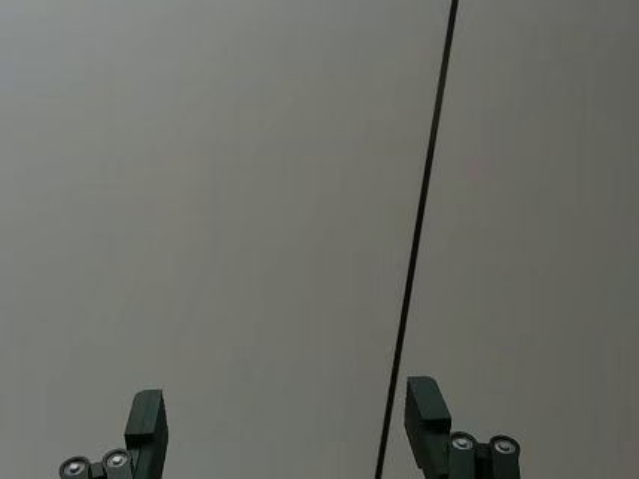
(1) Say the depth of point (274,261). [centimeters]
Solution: 34.5
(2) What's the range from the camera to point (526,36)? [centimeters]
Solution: 32.4
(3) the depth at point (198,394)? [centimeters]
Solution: 35.7
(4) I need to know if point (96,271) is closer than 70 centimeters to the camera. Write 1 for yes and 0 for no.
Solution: 1
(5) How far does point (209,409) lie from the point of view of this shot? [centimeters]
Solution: 35.8
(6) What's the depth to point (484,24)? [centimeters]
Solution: 32.4
